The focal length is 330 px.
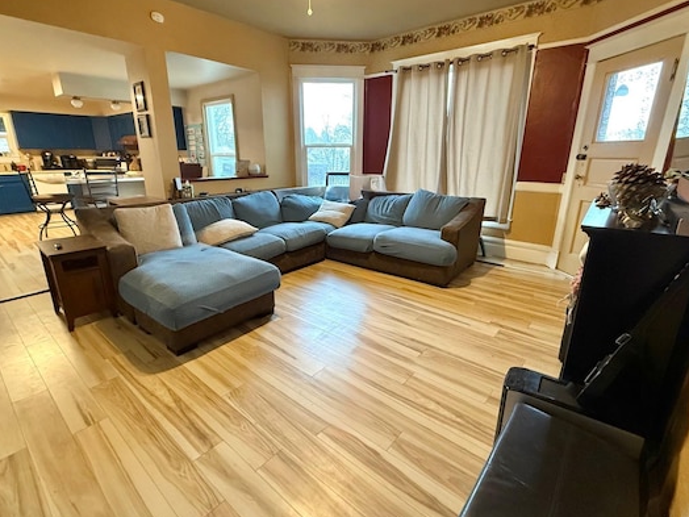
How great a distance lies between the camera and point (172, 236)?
285cm

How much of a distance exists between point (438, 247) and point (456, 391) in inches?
59.8

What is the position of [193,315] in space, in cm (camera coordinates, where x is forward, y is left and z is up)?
(201, 91, -34)

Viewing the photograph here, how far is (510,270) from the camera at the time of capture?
3581 mm

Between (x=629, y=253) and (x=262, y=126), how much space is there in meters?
4.24

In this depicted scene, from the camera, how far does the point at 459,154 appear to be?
3.97 m

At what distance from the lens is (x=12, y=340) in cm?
225

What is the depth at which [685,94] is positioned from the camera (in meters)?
1.33

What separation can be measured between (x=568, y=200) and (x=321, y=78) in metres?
3.37

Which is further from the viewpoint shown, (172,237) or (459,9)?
(459,9)

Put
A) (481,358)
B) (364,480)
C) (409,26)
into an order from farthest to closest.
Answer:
(409,26), (481,358), (364,480)

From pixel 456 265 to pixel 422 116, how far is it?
206cm

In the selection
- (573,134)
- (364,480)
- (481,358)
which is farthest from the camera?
(573,134)

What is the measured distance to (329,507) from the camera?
1.22 meters

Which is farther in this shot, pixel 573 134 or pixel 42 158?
pixel 42 158

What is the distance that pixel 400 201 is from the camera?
3945 millimetres

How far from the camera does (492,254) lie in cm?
403

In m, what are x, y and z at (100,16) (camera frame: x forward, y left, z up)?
(2.81, 2.11, 2.10)

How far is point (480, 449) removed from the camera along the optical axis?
144 centimetres

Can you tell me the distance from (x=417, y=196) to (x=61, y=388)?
344 cm

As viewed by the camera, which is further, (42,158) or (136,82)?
(42,158)

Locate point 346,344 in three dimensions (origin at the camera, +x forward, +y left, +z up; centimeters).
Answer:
(222, -1, -57)

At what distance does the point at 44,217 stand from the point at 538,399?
8305 mm
